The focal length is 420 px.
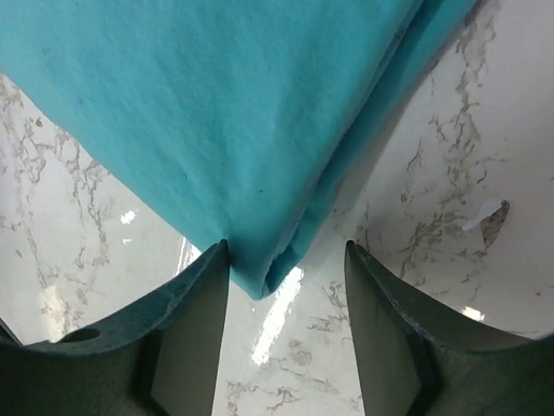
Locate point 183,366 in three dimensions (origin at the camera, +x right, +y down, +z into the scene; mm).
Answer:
(-20, 33, 90)

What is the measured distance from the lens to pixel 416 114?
4.81 inches

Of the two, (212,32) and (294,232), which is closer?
(212,32)

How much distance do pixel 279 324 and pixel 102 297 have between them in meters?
0.156

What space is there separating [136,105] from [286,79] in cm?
6.6

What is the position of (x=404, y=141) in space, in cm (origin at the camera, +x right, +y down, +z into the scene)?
(3.9, -2.0, 12.7)

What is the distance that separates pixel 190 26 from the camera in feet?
0.430

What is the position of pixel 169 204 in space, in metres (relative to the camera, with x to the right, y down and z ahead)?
(-0.042, -0.002, 0.166)

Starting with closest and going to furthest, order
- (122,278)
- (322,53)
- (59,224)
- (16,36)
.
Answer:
(322,53) < (16,36) < (122,278) < (59,224)

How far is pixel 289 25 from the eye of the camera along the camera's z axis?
11.3cm

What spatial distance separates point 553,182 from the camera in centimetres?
10.7

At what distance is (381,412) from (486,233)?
0.061 meters

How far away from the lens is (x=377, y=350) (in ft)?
0.319

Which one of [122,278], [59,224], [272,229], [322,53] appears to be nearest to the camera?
[322,53]

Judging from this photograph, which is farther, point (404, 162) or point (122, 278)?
point (122, 278)

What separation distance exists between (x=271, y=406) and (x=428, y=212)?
0.461 ft

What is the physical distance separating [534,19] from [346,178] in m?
0.070

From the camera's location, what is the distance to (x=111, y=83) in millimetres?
159

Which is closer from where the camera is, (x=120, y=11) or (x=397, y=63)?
(x=397, y=63)

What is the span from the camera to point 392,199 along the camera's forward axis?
0.447ft

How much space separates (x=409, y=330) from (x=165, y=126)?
110 millimetres

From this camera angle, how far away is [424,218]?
13.2 centimetres

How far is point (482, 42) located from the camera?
4.16 inches
